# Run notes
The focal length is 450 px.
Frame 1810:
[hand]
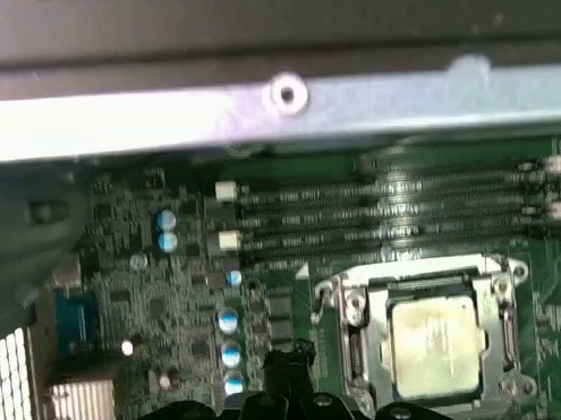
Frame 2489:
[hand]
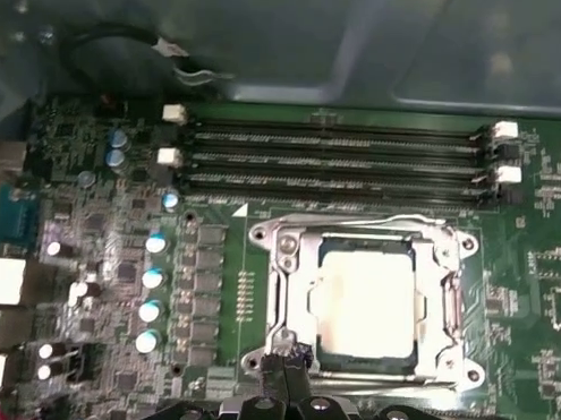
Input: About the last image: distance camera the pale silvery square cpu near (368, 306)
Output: 194mm.
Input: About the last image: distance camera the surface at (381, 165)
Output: 212mm.
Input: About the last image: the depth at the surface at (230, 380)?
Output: 193mm.
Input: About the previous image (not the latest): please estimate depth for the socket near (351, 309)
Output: 207mm.
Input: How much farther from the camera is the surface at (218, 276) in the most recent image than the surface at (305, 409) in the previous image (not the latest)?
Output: 90mm.
